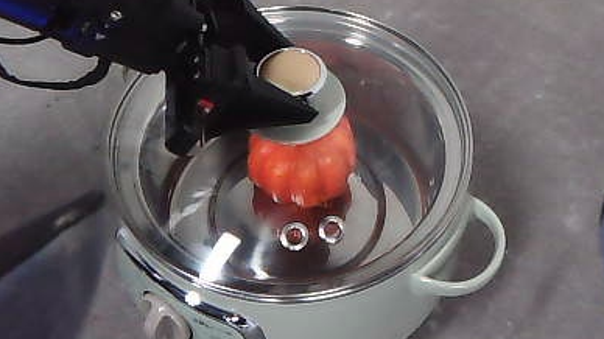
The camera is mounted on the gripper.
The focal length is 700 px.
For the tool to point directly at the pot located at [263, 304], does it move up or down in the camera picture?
Down.
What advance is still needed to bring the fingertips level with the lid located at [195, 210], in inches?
14.0 inches.
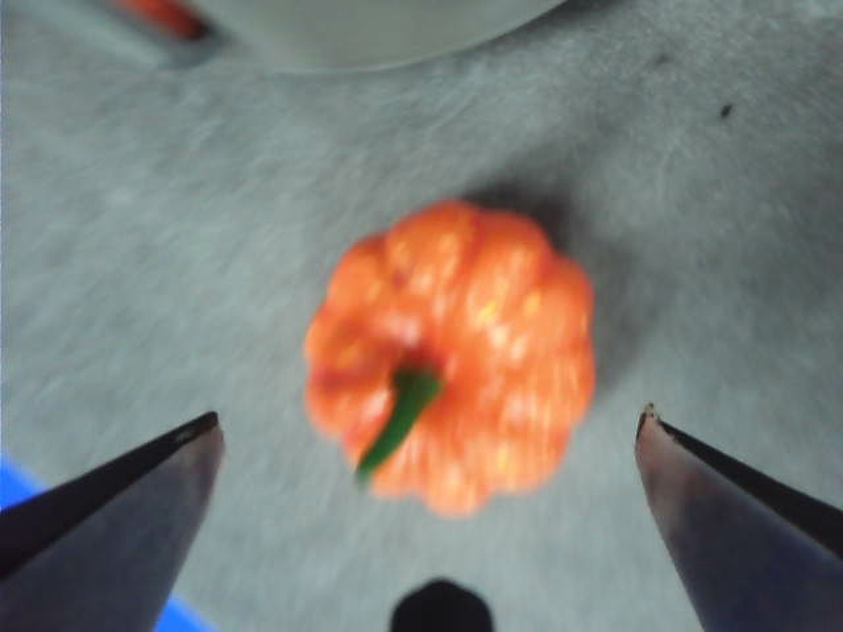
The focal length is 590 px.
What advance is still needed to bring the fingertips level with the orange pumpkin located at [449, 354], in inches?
0.9 inches.
